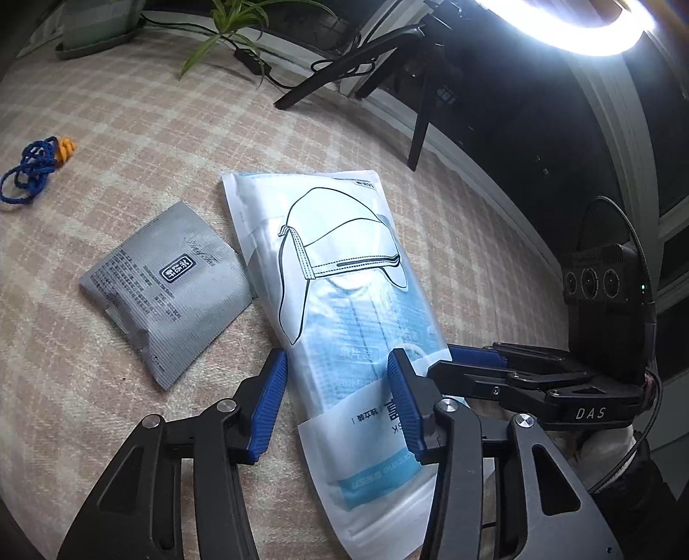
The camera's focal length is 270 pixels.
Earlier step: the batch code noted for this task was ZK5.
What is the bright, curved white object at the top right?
A ring light

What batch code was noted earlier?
ZK5

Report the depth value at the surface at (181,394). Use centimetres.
9.5

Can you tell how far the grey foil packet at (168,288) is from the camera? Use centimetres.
10.2

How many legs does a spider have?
A spider has eight legs.

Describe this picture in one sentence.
Black gripper jaws with blue pads are at a packet of face masks on a checked cloth, with a grey sachet, a coiled blue cord, a plant and a lit ring light nearby.

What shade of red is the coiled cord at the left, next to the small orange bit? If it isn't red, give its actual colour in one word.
Blue

